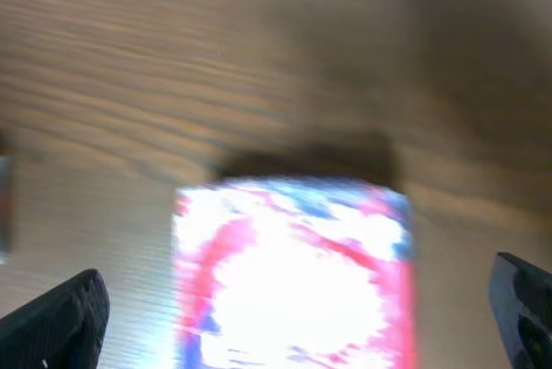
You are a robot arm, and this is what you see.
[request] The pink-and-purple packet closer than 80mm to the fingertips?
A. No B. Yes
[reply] A.
